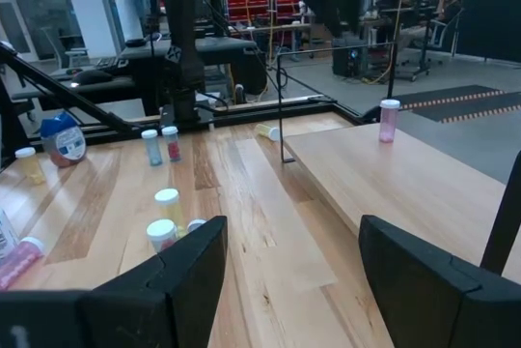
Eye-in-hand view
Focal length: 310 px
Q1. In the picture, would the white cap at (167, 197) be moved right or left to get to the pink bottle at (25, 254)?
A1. Left.

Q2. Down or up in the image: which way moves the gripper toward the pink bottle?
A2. Down.

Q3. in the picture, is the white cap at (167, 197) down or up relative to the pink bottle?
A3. Up.

